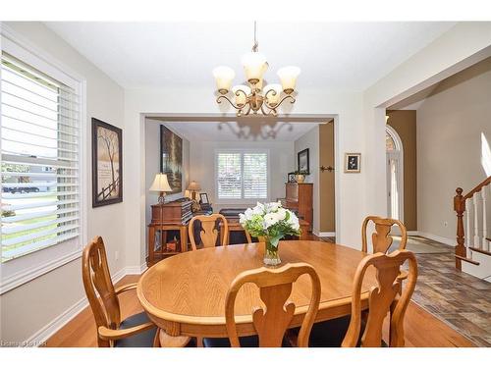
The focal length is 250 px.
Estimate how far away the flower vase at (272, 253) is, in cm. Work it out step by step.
Edge pixels: (270, 237), (269, 266)
True span ≈ 19.1 cm
Apparent span = √((270 − 269)² + (266 − 237)²) = 29 px
Depth = focal length × true span / apparent span = 250 × 19.1 / 29 = 164.7 cm
